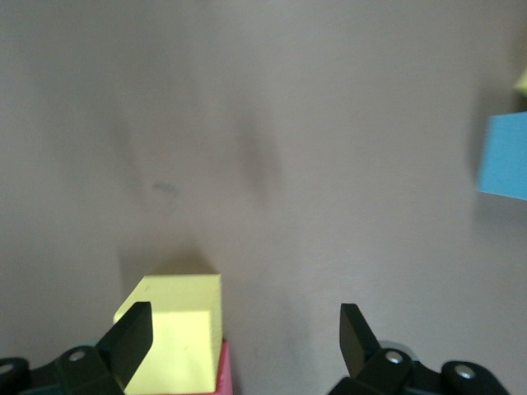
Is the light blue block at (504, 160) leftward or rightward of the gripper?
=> Right.
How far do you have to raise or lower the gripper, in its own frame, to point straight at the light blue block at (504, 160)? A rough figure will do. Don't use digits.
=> Nine centimetres up.
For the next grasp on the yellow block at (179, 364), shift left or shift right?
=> Left.
